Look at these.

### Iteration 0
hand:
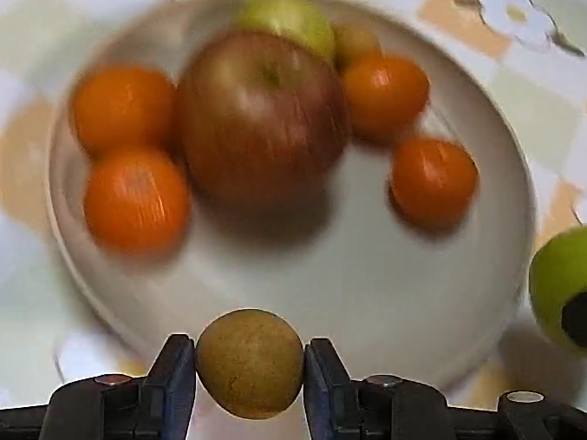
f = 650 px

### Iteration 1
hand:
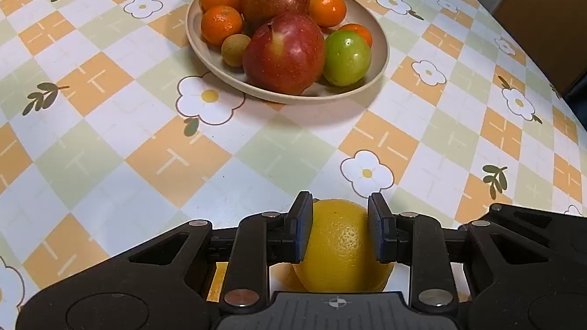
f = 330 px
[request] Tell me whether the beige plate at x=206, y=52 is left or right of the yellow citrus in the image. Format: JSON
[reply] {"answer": "left"}
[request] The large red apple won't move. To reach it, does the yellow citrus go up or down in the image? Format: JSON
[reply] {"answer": "up"}
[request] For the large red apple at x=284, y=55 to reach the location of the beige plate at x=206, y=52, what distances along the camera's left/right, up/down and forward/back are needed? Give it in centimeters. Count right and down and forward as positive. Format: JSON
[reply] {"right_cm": -7.3, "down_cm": -1.2, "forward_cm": 3.1}
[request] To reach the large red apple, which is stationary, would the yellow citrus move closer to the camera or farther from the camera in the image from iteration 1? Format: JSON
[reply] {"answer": "farther"}
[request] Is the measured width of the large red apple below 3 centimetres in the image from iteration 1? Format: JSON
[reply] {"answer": false}
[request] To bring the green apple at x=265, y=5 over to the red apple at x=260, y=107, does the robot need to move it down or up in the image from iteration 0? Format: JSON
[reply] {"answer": "down"}
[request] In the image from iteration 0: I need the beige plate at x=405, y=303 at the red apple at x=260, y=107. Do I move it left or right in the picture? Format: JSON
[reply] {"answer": "left"}
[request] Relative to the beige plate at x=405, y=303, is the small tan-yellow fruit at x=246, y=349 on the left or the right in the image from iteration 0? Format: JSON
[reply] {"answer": "left"}
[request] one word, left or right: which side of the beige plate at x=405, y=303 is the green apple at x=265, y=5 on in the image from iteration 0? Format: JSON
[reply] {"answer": "left"}
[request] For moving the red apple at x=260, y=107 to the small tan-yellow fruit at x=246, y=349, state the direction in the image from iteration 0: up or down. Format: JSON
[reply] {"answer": "down"}
